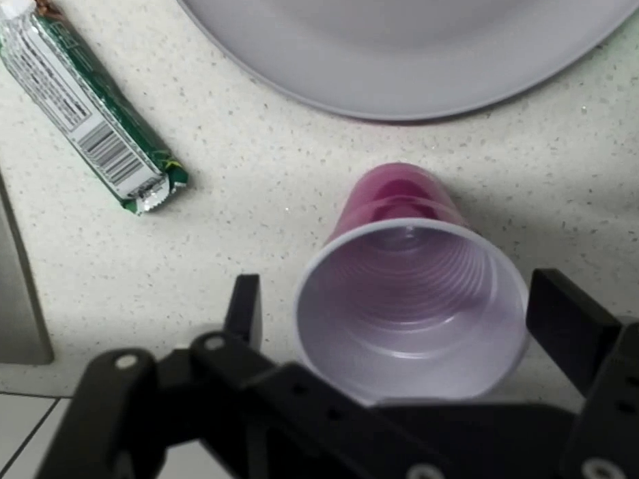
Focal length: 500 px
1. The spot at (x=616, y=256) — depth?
302 millimetres
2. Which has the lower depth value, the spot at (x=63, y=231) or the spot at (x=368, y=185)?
The spot at (x=368, y=185)
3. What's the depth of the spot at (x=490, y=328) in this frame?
219 millimetres
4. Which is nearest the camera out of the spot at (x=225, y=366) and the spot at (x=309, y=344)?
The spot at (x=225, y=366)
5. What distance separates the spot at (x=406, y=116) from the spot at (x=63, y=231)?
238 millimetres
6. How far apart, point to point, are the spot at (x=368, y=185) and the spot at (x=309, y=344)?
94 millimetres
